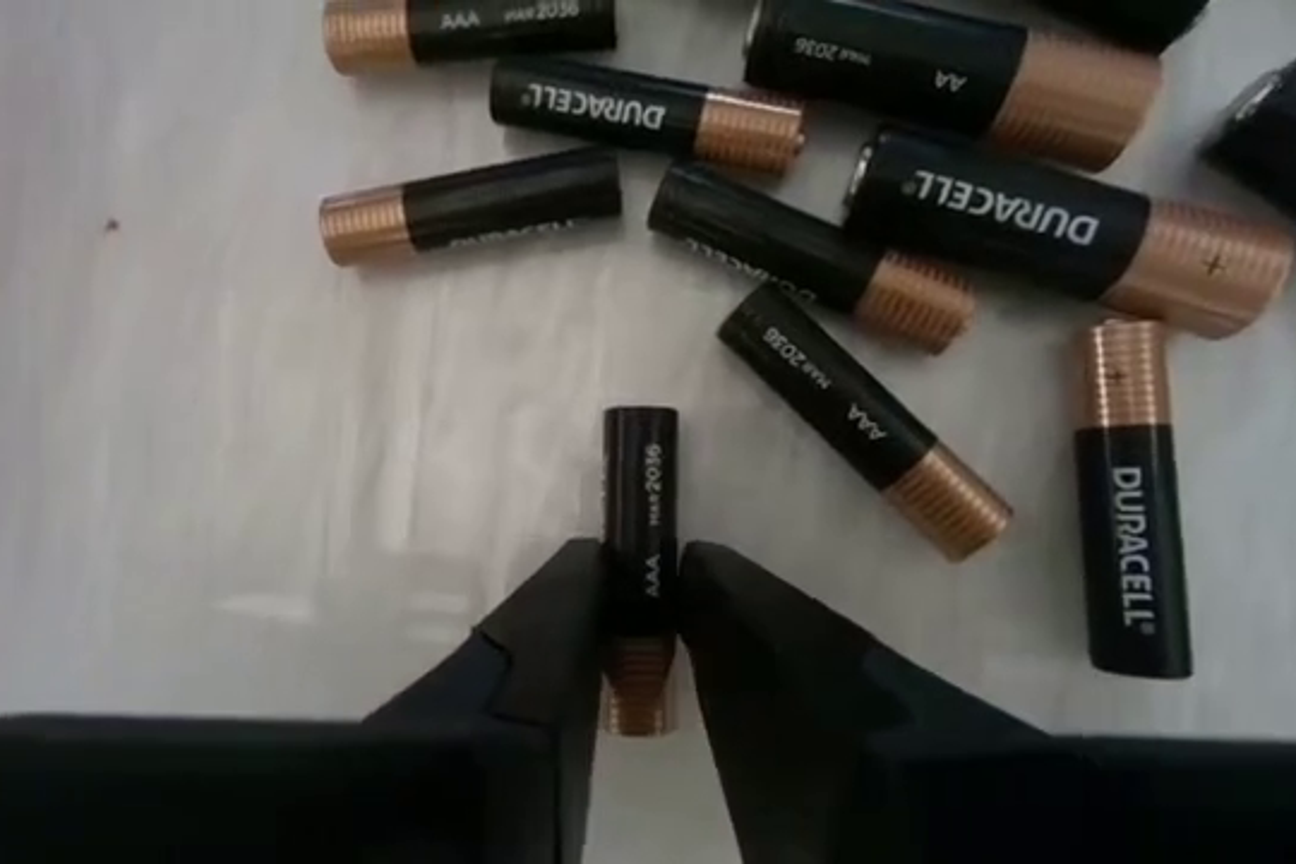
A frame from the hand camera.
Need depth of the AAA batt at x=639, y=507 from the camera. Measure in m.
0.088

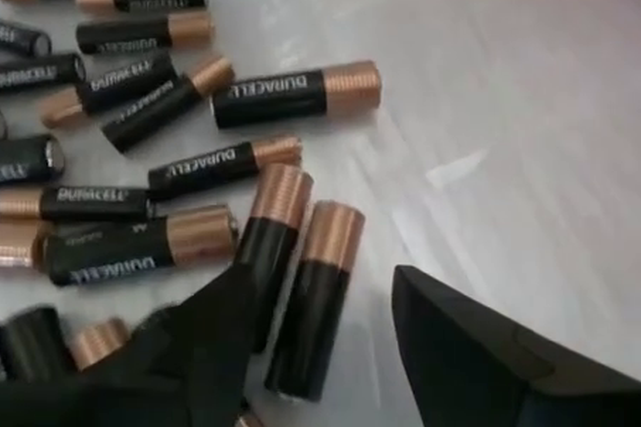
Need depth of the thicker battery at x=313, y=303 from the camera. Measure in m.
0.110

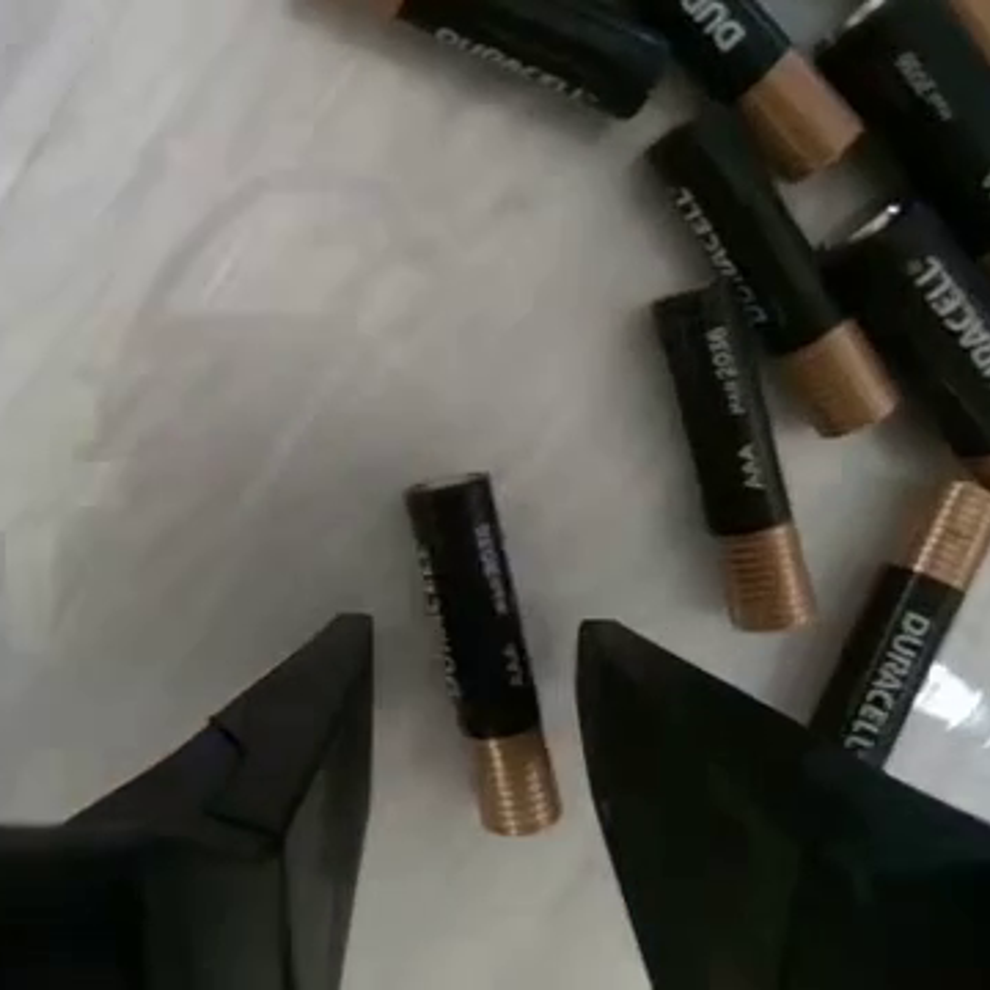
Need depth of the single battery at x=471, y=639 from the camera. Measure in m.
0.099

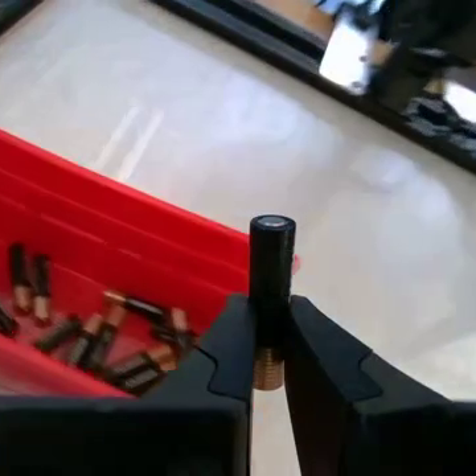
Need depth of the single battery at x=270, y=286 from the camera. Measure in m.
0.095

